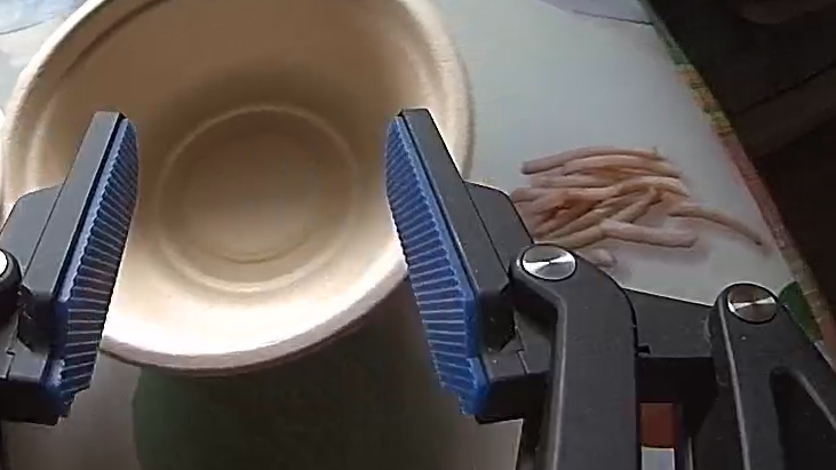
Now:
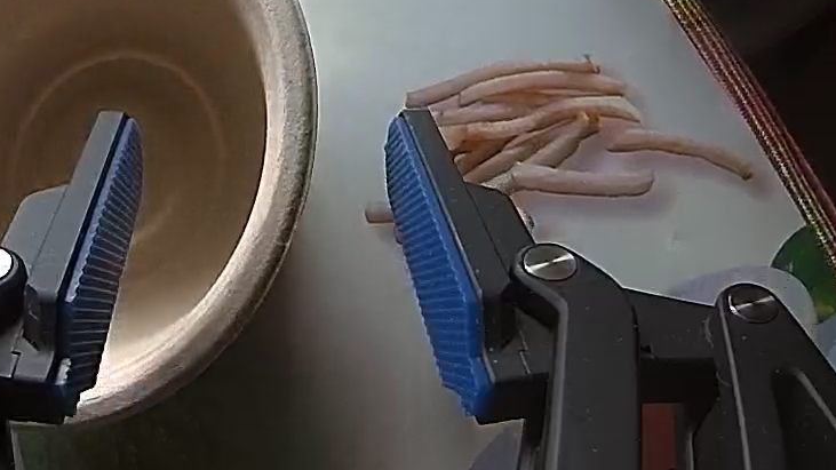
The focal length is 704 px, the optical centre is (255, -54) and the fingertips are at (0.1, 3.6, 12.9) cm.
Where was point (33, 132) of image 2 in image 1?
[181, 162]
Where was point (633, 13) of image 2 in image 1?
[684, 120]
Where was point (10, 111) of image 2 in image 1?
[162, 143]
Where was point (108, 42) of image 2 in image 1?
[268, 94]
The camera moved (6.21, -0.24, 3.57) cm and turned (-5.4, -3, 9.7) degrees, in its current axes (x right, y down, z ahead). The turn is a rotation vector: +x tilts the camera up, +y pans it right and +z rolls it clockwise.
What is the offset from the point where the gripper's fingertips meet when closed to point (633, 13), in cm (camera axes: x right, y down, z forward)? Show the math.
Match in image 1: (684, 120)
Lens distortion: too large to triangulate
Estimated depth: about 14.4 cm
Right of the camera: about 8.6 cm
Down from the camera: about 1.5 cm
Offset = (right, down, depth) - fingertips = (8.6, 1.5, 14.4) - (0.1, 3.6, 12.9) = (8.5, -2.1, 1.5) cm
If I closed now, would that point be between the fingertips? no
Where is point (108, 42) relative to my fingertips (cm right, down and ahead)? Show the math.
Match in image 1: (268, 94)
Lens distortion: small
Corrected for the turn = (268, 94) rotated by (5.4, 3, -9.7) degrees = (323, 19)
Shift in x = 323 - 108 = 215 px
Pixels from centre = 323 - 255 = 68 px
Depth = (focal length * move right - pixels from centre * move ahead) / shift = (704 * 6.21 - 68 * 3.57) / 215 = (4371.84 - 242.76) / 215 = 4129.08 / 215 = 19.2 cm
Right of the camera = (x - centre x) * depth / focal length = (108 - 255) * 19.2 / 704 = -4.0 cm
Down from the camera = (y - centre y) * depth / focal length = (42 - (-54)) * 19.2 / 704 = 2.6 cm
Offset = (right, down, depth) - fingertips = (-4.0, 2.6, 19.2) - (0.1, 3.6, 12.9) = (-4.1, -1.0, 6.3) cm
If I closed now, would that point be between the fingertips? no
